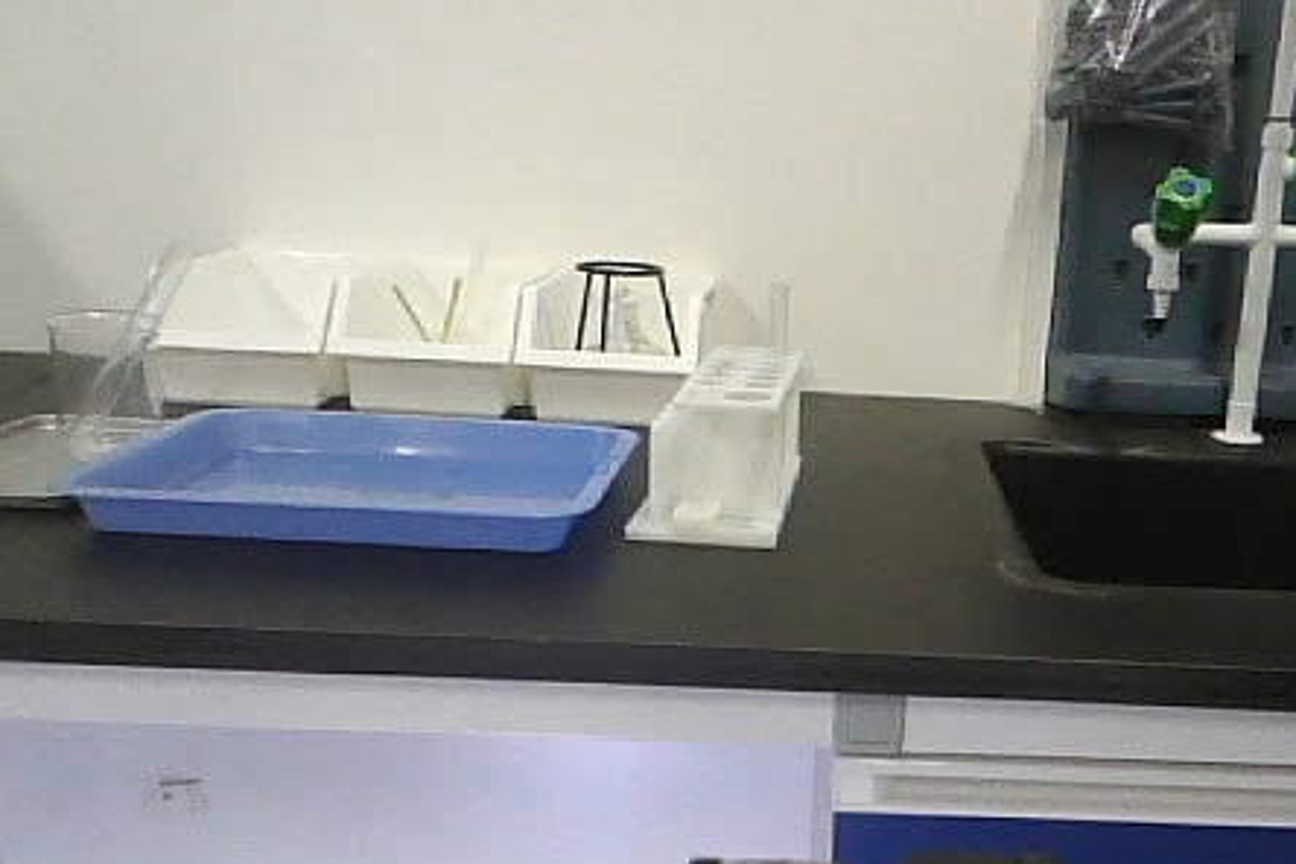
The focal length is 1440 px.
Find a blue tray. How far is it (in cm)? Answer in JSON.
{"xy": [141, 486], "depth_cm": 95.9}
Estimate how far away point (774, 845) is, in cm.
123.2
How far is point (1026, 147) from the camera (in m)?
1.410
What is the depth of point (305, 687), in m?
0.767
